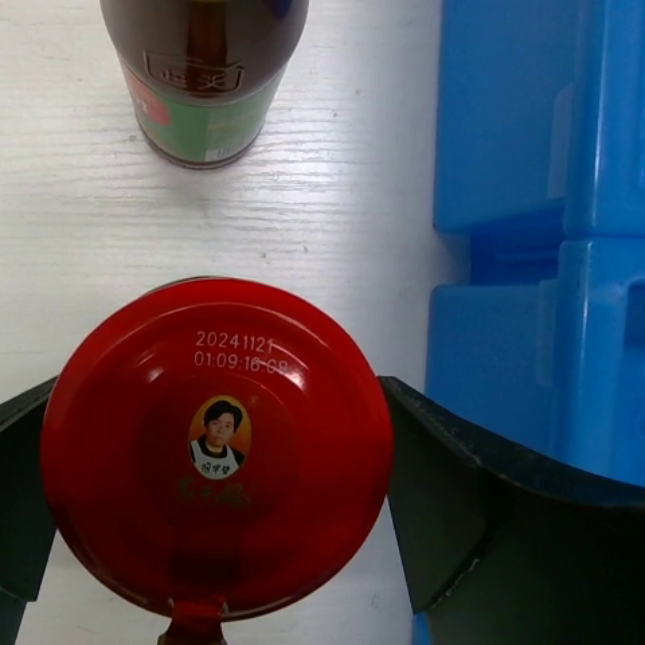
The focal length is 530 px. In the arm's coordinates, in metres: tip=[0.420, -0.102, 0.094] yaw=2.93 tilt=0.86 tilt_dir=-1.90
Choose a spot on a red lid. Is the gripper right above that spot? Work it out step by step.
Red lid: at (218, 470)
Where the gripper would land: (226, 386)
Gap right in the image ≈ -0.006 m
Gap up in the image ≈ -0.007 m
Image right, in the arm's axes = (cos(yaw), sin(yaw)) = (cos(2.93), sin(2.93)) = (-0.978, 0.210)
Image up, in the arm's axes = (-sin(yaw), cos(yaw)) = (-0.210, -0.978)
Move = gap right × image right + gap up × image up = -0.006 × (-0.978, 0.210) + (-0.007) × (-0.210, -0.978) = (0.007, 0.006) m
New position = tip + move = (0.420, -0.102) + (0.007, 0.006) = (0.427, -0.096) m
Length of the move = √(0.007² + 0.006²) = 0.009 m
Lined up (within 0.02 m)? 0.009 < 0.02, so yes
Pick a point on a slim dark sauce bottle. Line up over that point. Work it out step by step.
Slim dark sauce bottle: at (204, 81)
Where the gripper would land: (226, 386)
Gap right in the image ≈ -0.007 m
Gap up in the image ≈ 0.078 m
Image right, in the arm's axes = (cos(yaw), sin(yaw)) = (cos(2.93), sin(2.93)) = (-0.978, 0.210)
Image up, in the arm's axes = (-sin(yaw), cos(yaw)) = (-0.210, -0.978)
Move = gap right × image right + gap up × image up = -0.007 × (-0.978, 0.210) + 0.078 × (-0.210, -0.978) = (-0.010, -0.078) m
New position = tip + move = (0.420, -0.102) + (-0.010, -0.078) = (0.410, -0.180) m
Length of the move = √((-0.010)² + (-0.078)²) = 0.079 m
Already lined up (within 0.02 m)? 0.079 ≥ 0.02, so no
